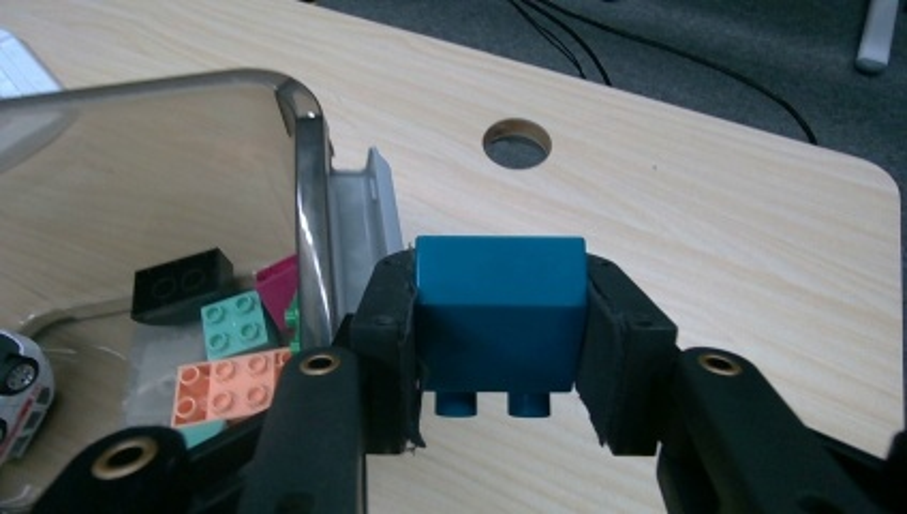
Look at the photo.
How broad is the small blue plastic building brick at <238, 326>? Answer: Maybe 3.4 cm.
Please tell me the depth of the small blue plastic building brick at <238, 326> as seen from the camera. Answer: Depth: 24.3 cm.
From where this photo was taken, how far away is the small toy car? Answer: Maybe 22.1 cm.
